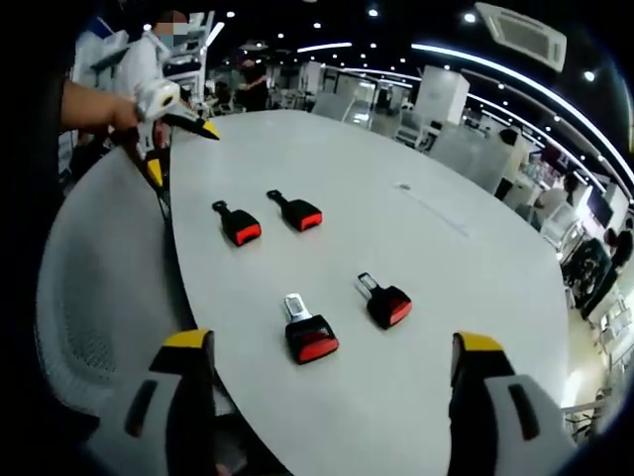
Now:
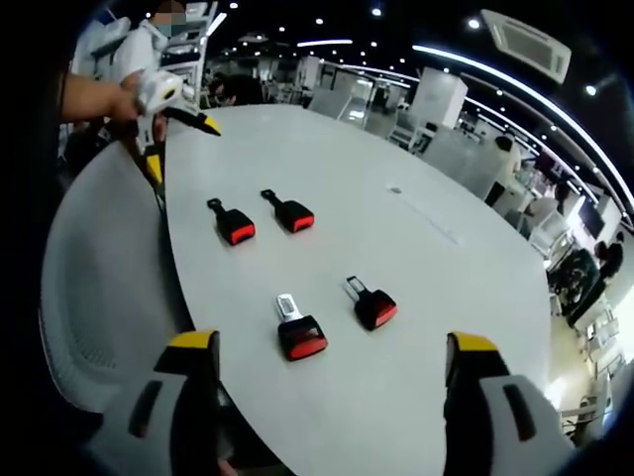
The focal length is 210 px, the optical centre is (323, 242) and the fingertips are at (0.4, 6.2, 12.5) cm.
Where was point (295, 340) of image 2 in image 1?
[304, 342]
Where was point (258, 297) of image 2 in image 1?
[265, 298]
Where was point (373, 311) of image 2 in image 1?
[387, 309]
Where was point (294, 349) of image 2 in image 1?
[303, 351]
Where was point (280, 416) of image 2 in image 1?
[290, 422]
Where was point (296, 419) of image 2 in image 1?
[307, 425]
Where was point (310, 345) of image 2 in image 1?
[320, 346]
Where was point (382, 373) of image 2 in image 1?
[398, 373]
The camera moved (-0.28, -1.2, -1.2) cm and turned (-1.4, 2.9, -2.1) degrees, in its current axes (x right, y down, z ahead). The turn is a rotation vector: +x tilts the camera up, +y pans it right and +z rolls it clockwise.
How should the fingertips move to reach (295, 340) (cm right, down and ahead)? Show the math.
In image 1: (304, 342)
Lens distortion: small
Corrected for the turn = (304, 342) rotated by (1.4, -2.9, 2.1) degrees = (290, 335)
Parallax in x = 290 - 295 = -5 px, too small to triangulate
Estimated depth ≈ 21.6 cm
Right of the camera ≈ -3.1 cm
Down from the camera ≈ 11.1 cm
From the fingertips = (right, down, depth) - fingertips = (-3.1, 11.1, 21.6) - (0.4, 6.2, 12.5) = (-3.5, 4.9, 9.1) cm
Between the fingers? no
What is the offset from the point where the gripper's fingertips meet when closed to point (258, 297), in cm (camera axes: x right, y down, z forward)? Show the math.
In image 1: (265, 298)
Lens distortion: small
Corrected for the turn = (265, 298) rotated by (1.4, -2.9, 2.1) degrees = (252, 291)
Parallax in x = 252 - 258 = -6 px, too small to triangulate
Estimated depth ≈ 27.2 cm
Right of the camera ≈ -9.0 cm
Down from the camera ≈ 7.5 cm
From the fingertips = (right, down, depth) - fingertips = (-9.0, 7.5, 27.2) - (0.4, 6.2, 12.5) = (-9.4, 1.3, 14.7) cm
Between the fingers? no
